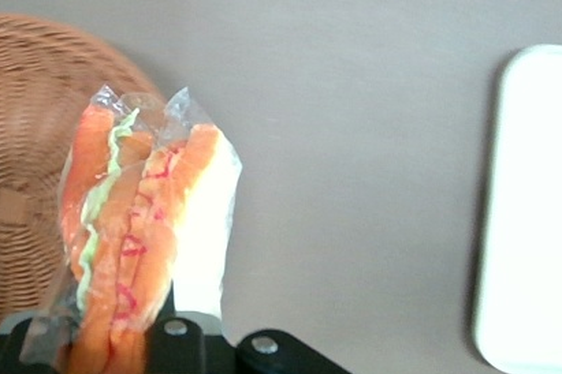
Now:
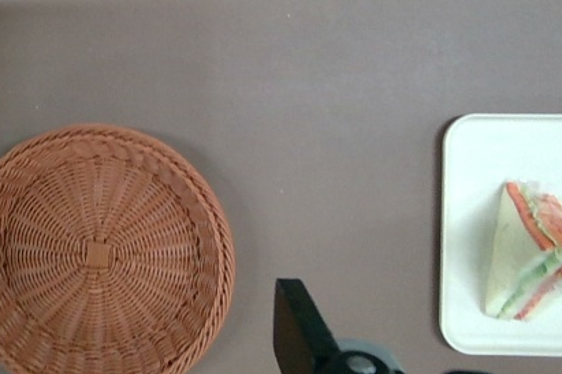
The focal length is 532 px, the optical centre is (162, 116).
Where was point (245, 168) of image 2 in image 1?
[226, 101]
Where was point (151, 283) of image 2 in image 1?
hidden
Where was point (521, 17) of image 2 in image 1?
out of view
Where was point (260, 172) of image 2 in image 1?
[247, 108]
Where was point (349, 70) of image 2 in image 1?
out of view
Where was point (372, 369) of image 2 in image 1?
on the gripper
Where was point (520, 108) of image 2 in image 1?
out of view
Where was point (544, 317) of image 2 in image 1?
out of view
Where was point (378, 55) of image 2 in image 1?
out of view
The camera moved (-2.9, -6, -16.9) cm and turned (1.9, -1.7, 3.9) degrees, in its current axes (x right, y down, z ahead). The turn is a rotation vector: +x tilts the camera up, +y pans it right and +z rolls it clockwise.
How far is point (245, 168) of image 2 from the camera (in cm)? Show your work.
Same point in image 1: (226, 101)
Lens distortion: small
Without the rotation = (226, 101) rotated by (-1.9, 1.7, -3.9) degrees = (241, 114)
Parallax in y = 114 - 168 = -54 px
Pixels from centre = 114 - 116 = -2 px
Depth = (focal length * move down - pixels from centre * move ahead) / parallax = (532 * (-6) - (-2) * (-16.9)) / (-54) = (-3192 - 33.8) / (-54) = -3225.8 / (-54) = 59.7 cm
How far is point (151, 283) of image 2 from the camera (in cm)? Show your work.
Same point in image 1: hidden, so can't triangulate
Depth by eye ~ 58.7 cm
